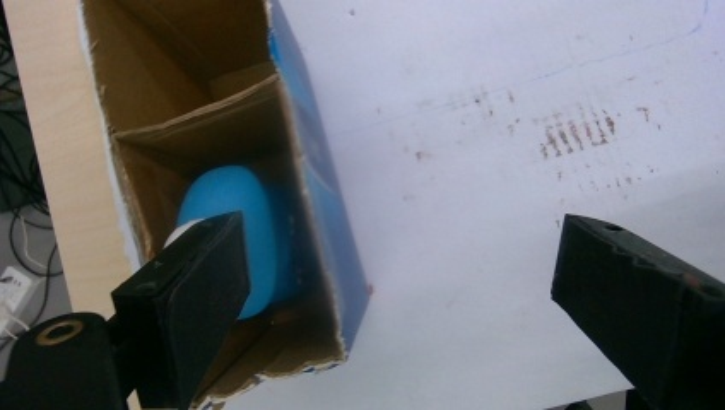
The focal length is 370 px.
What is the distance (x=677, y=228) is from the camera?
0.337 metres

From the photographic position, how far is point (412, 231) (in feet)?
1.152

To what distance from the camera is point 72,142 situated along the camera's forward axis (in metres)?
0.392

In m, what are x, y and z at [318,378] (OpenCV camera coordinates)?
(-0.042, 0.165, 0.352)

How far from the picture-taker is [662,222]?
0.338 metres

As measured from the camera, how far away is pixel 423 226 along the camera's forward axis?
35.1 centimetres

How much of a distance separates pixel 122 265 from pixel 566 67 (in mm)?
484

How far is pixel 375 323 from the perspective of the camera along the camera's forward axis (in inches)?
13.79

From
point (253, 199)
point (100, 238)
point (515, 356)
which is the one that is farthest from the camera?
point (100, 238)

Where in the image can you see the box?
(320,193)

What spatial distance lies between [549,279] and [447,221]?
0.355 feet

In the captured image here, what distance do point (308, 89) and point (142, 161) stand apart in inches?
6.11

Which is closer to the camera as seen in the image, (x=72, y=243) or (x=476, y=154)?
(x=476, y=154)

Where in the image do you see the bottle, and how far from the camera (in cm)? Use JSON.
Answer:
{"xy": [264, 243], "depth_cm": 19.2}

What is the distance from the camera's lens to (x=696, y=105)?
34.0 centimetres

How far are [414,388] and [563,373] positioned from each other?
13.7cm

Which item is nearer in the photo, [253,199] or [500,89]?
[253,199]

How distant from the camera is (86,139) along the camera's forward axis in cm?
39.0

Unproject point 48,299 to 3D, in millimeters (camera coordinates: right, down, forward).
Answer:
(-906, 272, 1061)
